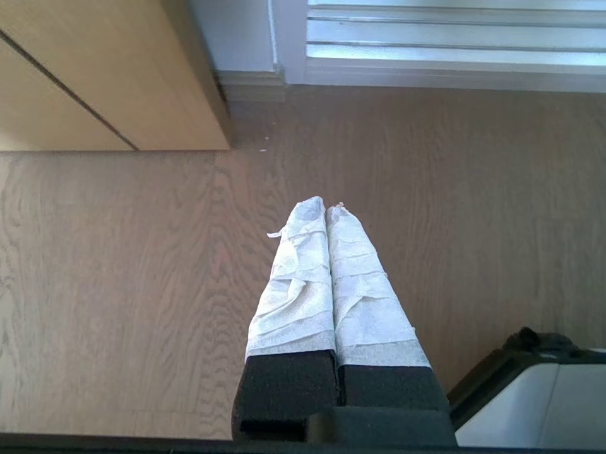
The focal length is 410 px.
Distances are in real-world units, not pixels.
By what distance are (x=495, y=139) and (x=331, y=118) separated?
0.28 metres

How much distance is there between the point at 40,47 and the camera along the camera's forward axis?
374mm

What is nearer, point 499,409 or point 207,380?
point 499,409

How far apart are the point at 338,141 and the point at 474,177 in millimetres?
235

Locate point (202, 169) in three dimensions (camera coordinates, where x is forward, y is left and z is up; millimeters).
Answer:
(682, 168, 95)

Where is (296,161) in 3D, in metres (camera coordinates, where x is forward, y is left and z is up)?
(0.696, 0.012, 0.110)

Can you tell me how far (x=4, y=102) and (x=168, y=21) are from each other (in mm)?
289

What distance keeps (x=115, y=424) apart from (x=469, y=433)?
50.8 cm

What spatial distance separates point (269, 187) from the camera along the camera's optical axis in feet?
2.25

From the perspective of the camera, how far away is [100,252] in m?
0.65

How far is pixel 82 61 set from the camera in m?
0.40

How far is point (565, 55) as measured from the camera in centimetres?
65.8

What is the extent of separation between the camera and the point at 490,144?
712mm

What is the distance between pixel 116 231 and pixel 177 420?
1.029 feet

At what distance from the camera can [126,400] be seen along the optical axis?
0.62 meters

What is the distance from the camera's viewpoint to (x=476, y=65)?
664mm

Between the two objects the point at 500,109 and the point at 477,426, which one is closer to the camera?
the point at 477,426

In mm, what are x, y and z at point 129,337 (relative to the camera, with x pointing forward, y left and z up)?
(632, 273, -175)

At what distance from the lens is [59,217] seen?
651 millimetres

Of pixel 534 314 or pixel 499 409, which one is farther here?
pixel 534 314

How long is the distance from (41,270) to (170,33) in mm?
480
